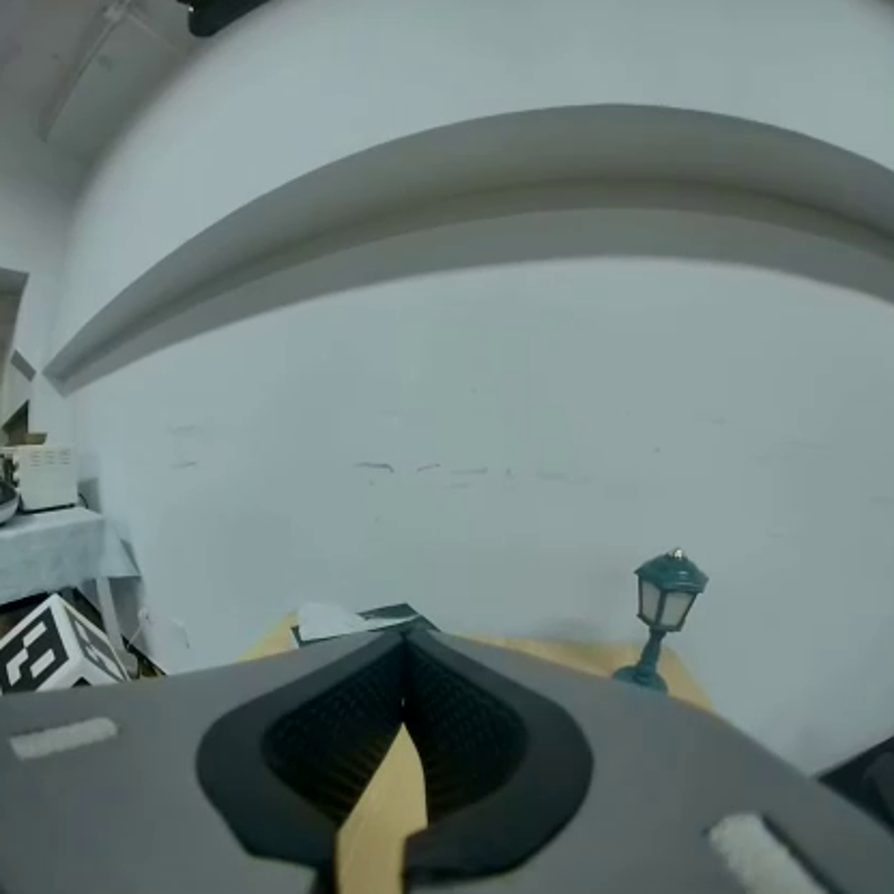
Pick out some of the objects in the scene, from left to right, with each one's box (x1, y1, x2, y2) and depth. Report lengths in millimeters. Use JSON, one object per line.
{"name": "white paper", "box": [299, 602, 415, 643], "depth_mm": 340}
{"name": "green lantern lamp", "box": [615, 548, 709, 692], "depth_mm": 261}

